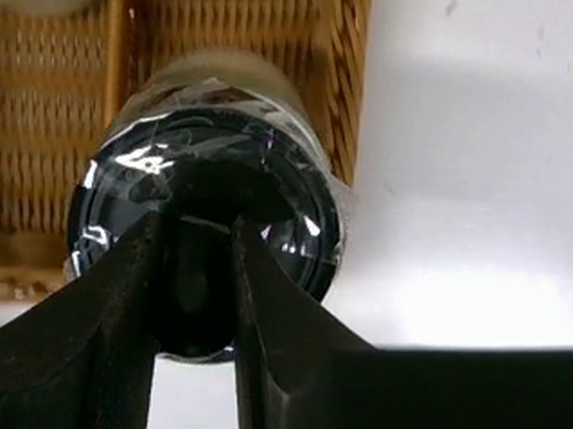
what depth is the spot at pixel (502,162) at
(Unit: inches)
Answer: 14.7 inches.
How long would a straight line from the spot at pixel (561,399) to the spot at pixel (218,175) be, in inches?
Answer: 4.9 inches.
Which of the spot at pixel (561,399) and the spot at pixel (457,210) is the camera farther from?
Answer: The spot at pixel (457,210).
depth of the spot at pixel (6,288)
(Unit: inches)
Answer: 12.4 inches.
